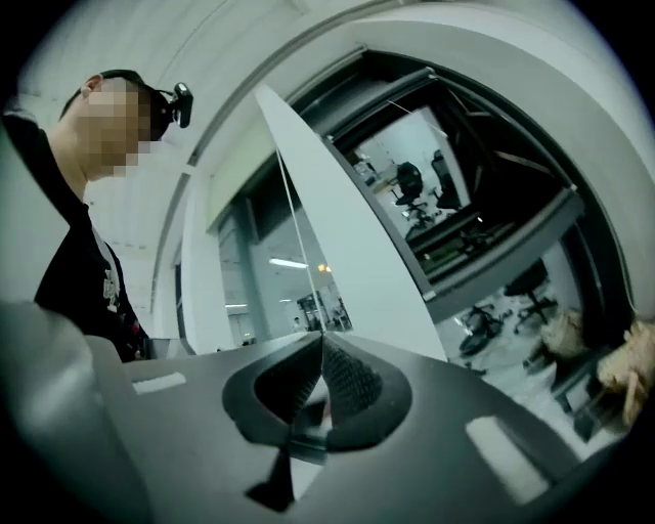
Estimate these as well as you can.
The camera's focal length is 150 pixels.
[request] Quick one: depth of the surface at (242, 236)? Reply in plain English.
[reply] The camera is separated from the surface at (242, 236) by 113.2 centimetres.
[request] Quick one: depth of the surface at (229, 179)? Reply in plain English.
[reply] The camera is separated from the surface at (229, 179) by 82.4 centimetres.
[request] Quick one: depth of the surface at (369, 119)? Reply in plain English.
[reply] The camera is separated from the surface at (369, 119) by 53.1 centimetres.
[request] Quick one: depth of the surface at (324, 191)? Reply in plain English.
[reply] The camera is separated from the surface at (324, 191) by 24.0 centimetres.
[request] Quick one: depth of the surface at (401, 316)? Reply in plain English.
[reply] The camera is separated from the surface at (401, 316) by 15.7 centimetres.
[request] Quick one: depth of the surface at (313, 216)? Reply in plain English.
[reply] The camera is separated from the surface at (313, 216) by 24.7 centimetres.
